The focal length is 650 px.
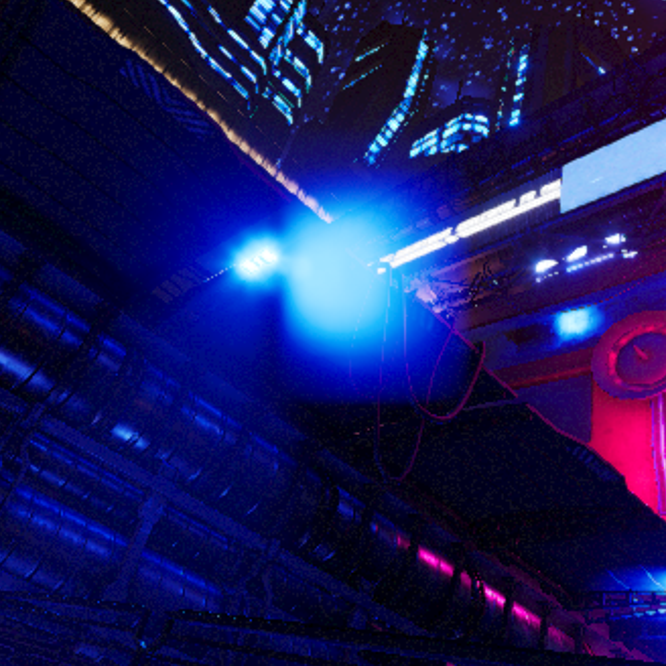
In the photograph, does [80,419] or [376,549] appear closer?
[80,419]

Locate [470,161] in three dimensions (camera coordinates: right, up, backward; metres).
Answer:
(8.68, 11.15, -41.35)

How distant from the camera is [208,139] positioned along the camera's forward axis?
26.1 ft

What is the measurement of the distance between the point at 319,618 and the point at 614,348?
19520mm

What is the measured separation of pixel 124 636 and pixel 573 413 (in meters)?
24.2

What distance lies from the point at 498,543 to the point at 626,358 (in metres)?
14.5

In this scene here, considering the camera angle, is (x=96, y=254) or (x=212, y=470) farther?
(x=212, y=470)

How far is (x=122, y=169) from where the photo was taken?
8.96 m

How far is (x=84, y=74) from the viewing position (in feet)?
25.0

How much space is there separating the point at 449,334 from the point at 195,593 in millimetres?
6223

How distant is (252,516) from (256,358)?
3.16m

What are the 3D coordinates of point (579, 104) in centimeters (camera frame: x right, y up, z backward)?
(1377, 1297, -3629)

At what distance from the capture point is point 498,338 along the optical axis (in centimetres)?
3637

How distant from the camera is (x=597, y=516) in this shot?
13.7 metres

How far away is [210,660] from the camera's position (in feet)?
37.7

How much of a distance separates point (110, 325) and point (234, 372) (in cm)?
247

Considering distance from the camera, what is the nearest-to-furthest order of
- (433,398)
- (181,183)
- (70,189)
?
1. (181,183)
2. (70,189)
3. (433,398)

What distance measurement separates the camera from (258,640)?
11759 millimetres

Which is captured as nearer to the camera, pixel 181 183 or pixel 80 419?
pixel 181 183

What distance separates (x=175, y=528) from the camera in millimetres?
12212

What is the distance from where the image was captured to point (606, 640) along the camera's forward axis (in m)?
18.9

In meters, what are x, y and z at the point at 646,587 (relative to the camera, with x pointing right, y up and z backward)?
(7.33, -5.89, -16.60)

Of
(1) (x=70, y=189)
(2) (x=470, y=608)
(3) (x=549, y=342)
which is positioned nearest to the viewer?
(1) (x=70, y=189)
